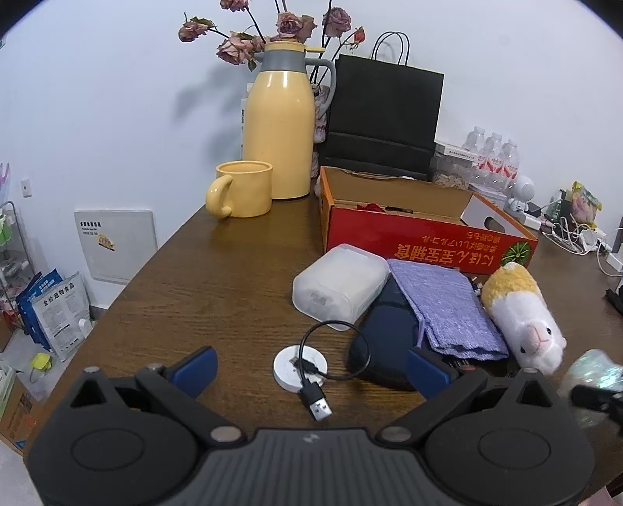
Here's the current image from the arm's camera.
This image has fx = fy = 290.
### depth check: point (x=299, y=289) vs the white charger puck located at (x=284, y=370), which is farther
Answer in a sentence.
Out of point (x=299, y=289) and the white charger puck located at (x=284, y=370), the one further from the camera is point (x=299, y=289).

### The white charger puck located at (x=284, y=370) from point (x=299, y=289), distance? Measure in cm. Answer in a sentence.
The white charger puck located at (x=284, y=370) and point (x=299, y=289) sit about 8.0 cm from each other.

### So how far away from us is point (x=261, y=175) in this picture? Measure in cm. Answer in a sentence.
Point (x=261, y=175) appears at a camera distance of 42.3 cm.

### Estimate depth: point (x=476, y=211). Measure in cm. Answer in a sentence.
Point (x=476, y=211) is at a depth of 50.4 cm.

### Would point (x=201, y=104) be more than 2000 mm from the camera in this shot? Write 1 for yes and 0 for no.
0

